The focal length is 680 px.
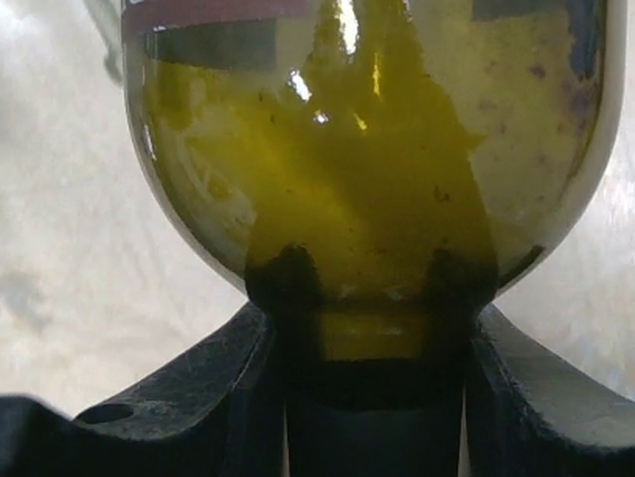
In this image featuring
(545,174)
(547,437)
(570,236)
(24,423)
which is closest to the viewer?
(24,423)

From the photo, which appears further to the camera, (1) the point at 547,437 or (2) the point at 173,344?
(2) the point at 173,344

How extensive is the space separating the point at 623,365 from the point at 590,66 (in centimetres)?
16.5

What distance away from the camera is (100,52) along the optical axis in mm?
200

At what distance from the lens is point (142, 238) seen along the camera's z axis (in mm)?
220

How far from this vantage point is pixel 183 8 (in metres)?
0.085

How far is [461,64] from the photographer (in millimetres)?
83

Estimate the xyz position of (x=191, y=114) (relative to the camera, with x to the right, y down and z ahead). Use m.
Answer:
(-0.016, -0.017, 0.091)

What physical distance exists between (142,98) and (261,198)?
0.023m

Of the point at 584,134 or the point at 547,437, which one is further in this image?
the point at 584,134

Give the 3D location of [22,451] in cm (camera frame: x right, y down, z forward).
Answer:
(-1.7, 1.2, 4.1)

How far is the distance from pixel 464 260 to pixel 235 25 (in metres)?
0.045

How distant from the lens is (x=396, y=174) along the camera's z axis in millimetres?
88

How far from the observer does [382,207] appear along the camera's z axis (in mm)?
90

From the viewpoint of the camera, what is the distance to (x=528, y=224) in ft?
0.317

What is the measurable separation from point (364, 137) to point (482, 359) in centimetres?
4.6

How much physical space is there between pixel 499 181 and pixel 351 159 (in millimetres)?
21

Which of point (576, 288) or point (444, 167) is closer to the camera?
point (444, 167)

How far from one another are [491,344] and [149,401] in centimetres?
5.6

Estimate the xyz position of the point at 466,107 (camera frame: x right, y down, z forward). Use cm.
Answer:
(1.9, -1.7, 8.5)

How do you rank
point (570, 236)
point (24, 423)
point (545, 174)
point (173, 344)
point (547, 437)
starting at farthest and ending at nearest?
point (173, 344) → point (570, 236) → point (545, 174) → point (547, 437) → point (24, 423)

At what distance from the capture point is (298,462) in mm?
116

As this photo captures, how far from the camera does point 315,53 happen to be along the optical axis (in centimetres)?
8.2
